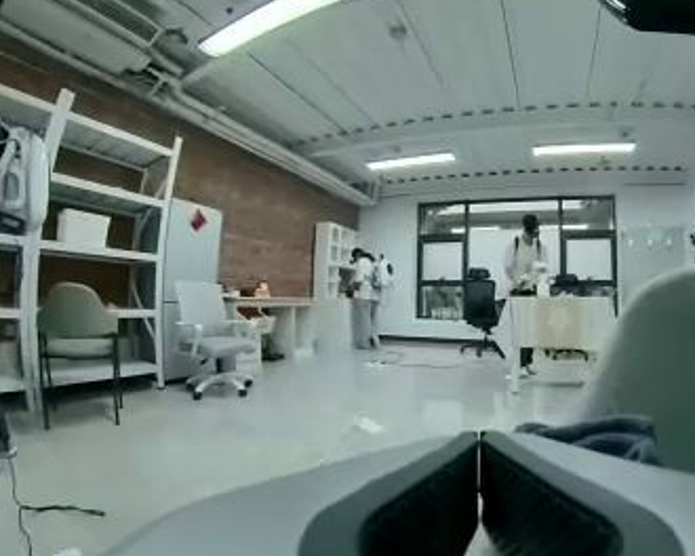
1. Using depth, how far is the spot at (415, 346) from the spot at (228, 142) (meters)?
That's roughly 3.81 metres.
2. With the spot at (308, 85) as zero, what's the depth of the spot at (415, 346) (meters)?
That's about 1.69 metres.
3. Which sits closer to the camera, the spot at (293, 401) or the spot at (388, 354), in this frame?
I'd say the spot at (293, 401).
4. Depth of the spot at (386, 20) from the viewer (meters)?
Looks like 2.11 metres.
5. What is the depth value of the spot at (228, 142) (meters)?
About 3.85 metres from the camera.
